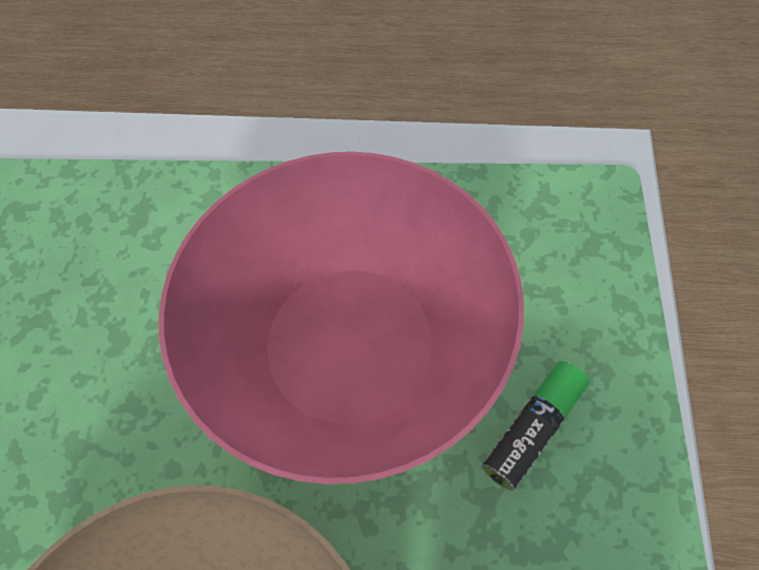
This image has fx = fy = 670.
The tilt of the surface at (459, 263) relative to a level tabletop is 54°.
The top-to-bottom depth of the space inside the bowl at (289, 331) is 2 inches.
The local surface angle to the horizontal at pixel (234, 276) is 53°.
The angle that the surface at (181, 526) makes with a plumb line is 46°.
